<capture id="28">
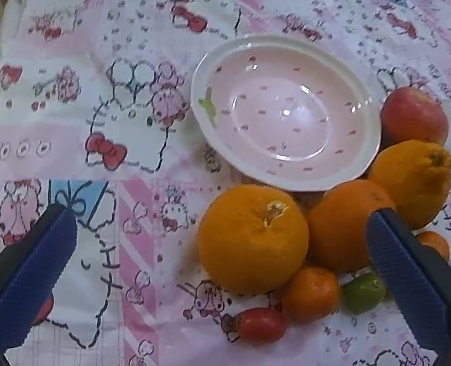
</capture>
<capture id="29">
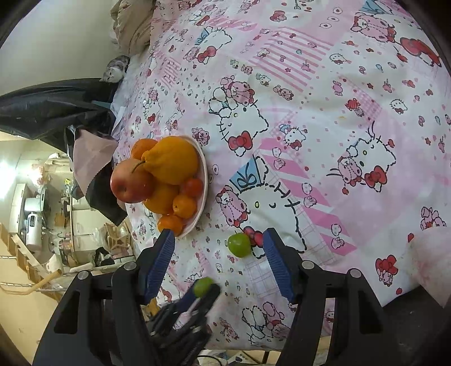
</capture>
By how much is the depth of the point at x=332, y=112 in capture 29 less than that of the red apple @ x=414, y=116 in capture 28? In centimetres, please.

15.2cm

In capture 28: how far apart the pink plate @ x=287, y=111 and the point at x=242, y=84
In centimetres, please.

5.6cm

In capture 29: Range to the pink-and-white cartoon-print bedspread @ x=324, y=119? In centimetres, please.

15.0cm

